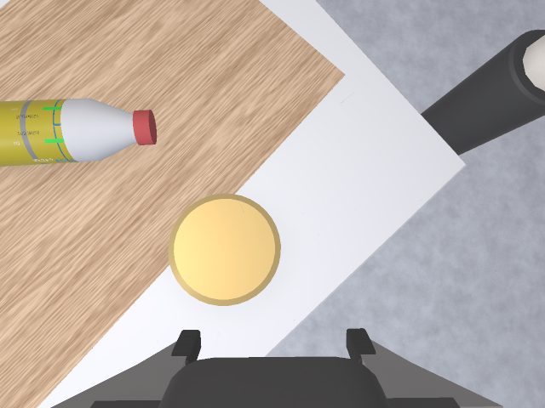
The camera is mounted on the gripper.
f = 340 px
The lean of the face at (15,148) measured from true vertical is 43°.
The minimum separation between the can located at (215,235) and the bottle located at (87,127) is 8.2cm.
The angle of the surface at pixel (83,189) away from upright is 90°.
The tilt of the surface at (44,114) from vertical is 80°.
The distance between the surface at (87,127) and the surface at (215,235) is 15.7cm.
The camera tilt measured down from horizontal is 79°.
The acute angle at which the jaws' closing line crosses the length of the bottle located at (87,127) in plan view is 5°.
